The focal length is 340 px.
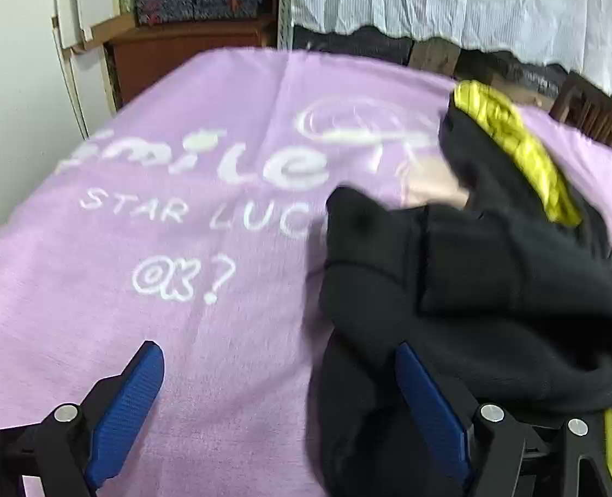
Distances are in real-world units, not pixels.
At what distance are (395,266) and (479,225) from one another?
51 millimetres

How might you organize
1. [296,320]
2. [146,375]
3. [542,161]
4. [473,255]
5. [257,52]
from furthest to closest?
[257,52], [542,161], [296,320], [473,255], [146,375]

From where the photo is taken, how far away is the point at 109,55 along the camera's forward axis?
0.97 m

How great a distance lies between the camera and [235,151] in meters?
0.27

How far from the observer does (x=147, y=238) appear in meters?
0.19

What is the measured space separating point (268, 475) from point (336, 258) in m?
0.10

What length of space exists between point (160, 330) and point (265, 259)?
0.07m

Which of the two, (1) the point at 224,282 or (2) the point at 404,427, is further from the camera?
(1) the point at 224,282

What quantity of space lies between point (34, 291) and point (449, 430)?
218mm

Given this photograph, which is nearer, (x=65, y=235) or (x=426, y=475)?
(x=426, y=475)

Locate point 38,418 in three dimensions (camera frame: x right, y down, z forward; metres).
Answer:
(-0.126, 0.082, 0.107)

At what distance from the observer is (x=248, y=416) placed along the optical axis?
0.13 meters

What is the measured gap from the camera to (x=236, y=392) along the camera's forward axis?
138 mm

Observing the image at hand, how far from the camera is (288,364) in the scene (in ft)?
0.50

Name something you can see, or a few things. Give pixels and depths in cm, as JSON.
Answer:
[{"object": "black hooded garment", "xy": [497, 298], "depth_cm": 13.5}, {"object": "lilac sheet", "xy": [115, 319], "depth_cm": 15.3}]

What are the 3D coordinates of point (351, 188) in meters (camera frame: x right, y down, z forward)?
(0.025, -0.032, 0.178)

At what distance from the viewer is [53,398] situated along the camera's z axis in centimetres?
11.6

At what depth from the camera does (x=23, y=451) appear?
0.05 meters
